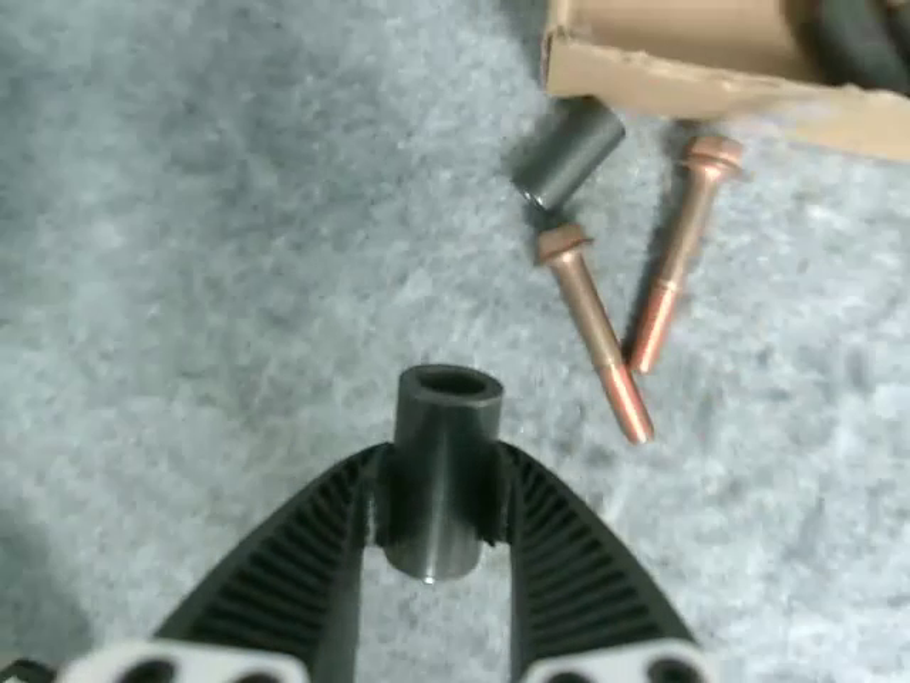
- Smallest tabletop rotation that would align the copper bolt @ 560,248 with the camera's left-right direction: 64 degrees
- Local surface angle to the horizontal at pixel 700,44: 0 degrees
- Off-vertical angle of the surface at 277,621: 13 degrees
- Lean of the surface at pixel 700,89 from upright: 3 degrees
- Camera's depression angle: 82 degrees
